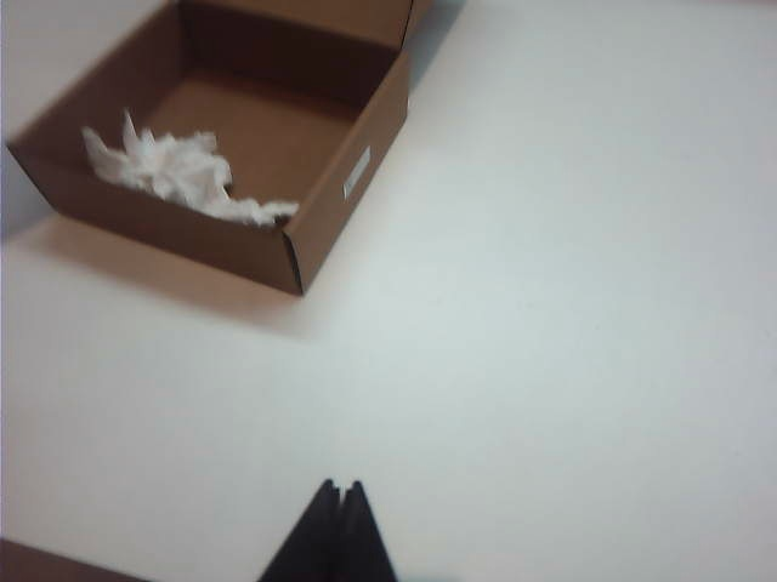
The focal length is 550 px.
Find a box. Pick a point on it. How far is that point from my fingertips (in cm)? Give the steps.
Where the fingertips would meet: pixel (343, 503), depth ≈ 9.6 cm
Box: pixel (295, 81), depth ≈ 45.7 cm
Ahead = object depth - fingertip depth = 45.7 - 9.6 = 36.1 cm
Right of the fingertips ≈ -7.3 cm
Down from the fingertips ≈ -20.8 cm
Distance = sqrt(ahead^2 + right^2 + down^2) = sqrt(36.1^2 + (-7.3)^2 + (-20.8)^2) = 42.3 cm
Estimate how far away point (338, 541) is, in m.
0.092
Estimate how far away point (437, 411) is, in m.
0.315
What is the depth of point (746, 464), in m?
0.297
